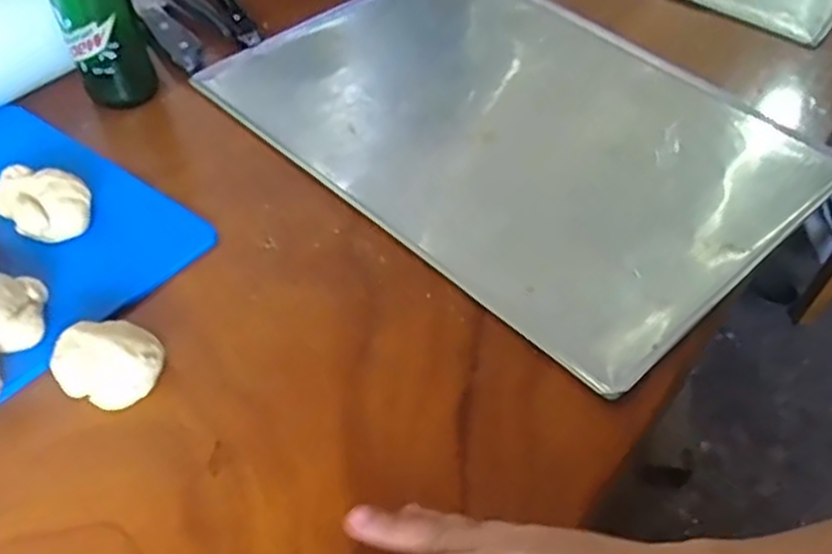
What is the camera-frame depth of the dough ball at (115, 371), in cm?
42.7
